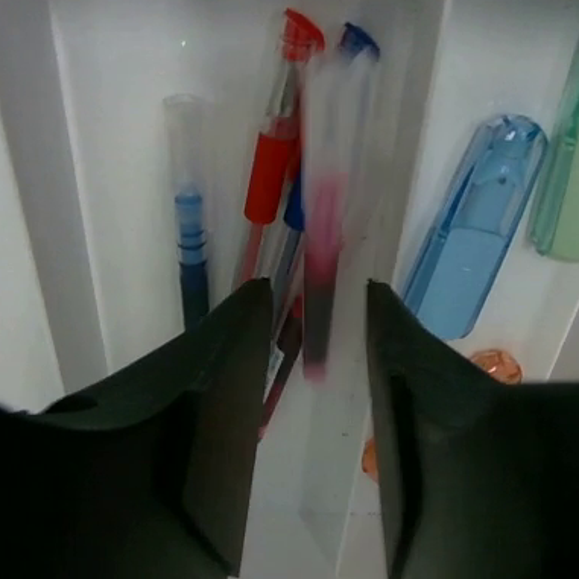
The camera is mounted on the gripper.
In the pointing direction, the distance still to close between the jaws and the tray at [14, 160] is 3 centimetres.
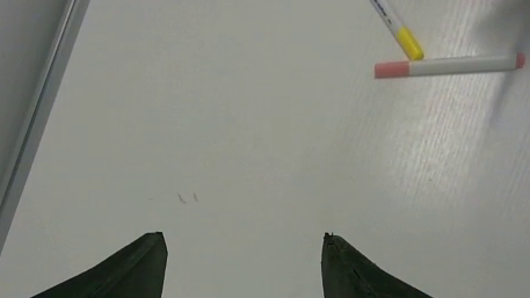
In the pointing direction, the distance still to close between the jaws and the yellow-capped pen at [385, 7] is 32 centimetres.
